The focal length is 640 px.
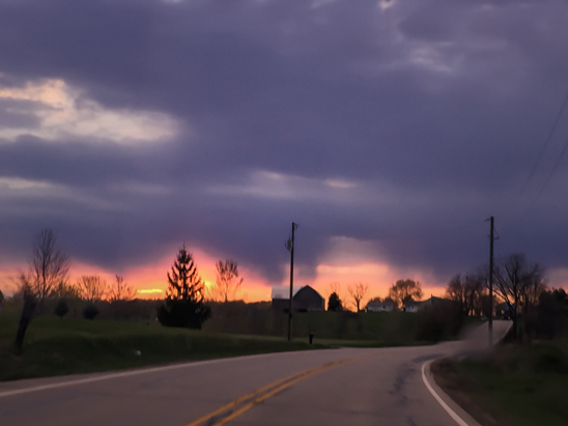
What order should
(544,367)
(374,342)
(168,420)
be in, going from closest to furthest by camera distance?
(168,420) < (544,367) < (374,342)

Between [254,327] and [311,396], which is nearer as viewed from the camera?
[311,396]

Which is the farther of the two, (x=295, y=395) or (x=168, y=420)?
(x=295, y=395)

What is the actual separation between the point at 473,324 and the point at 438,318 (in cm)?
780

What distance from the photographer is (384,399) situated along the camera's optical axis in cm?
1572

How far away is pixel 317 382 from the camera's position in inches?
746

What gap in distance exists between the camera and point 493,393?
20.2m

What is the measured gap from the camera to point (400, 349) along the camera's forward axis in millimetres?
50868

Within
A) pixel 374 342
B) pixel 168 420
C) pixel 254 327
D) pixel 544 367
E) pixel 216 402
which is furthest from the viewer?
pixel 254 327

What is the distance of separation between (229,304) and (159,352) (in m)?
51.3

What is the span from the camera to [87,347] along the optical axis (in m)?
23.6

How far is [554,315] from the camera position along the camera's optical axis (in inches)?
2955

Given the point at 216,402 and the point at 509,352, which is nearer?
the point at 216,402

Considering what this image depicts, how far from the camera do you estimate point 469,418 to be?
43.4ft

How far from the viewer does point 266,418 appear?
11588mm

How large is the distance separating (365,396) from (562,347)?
78.1 ft

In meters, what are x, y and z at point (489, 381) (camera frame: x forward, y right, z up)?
(24.51, 7.78, -6.39)

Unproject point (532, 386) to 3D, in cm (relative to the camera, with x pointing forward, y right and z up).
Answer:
(2195, 839, -586)

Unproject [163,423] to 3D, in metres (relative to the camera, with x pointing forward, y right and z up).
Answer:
(10.42, -1.97, -3.43)

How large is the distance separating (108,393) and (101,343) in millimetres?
11429

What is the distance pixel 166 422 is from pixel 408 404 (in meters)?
6.60

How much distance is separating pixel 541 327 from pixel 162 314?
43.9 m

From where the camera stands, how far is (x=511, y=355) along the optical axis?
3102cm
